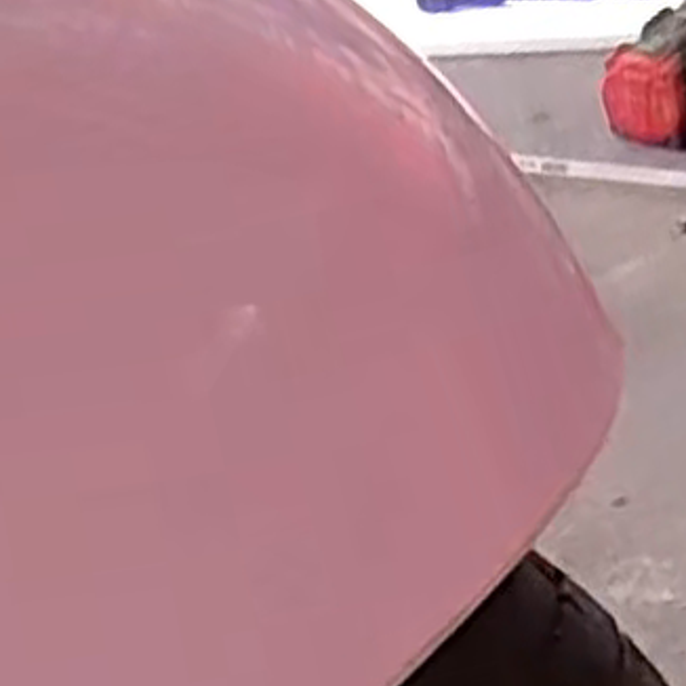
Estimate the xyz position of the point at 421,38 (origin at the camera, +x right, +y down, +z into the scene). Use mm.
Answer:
(56, -216, 1015)

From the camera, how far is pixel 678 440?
715 millimetres

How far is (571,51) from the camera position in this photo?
98.7 cm

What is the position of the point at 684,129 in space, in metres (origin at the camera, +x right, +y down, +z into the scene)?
(0.208, -0.130, 0.867)

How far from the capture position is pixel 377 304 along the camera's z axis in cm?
24.1

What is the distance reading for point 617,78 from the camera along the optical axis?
0.862 metres

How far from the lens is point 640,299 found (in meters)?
0.796

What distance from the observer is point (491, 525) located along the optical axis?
0.260 m

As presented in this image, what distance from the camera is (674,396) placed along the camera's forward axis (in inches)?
29.03

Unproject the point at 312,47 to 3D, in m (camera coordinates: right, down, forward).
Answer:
(-0.005, -0.049, 0.236)

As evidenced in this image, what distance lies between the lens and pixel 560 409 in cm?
25.3

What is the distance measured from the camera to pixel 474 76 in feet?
3.235
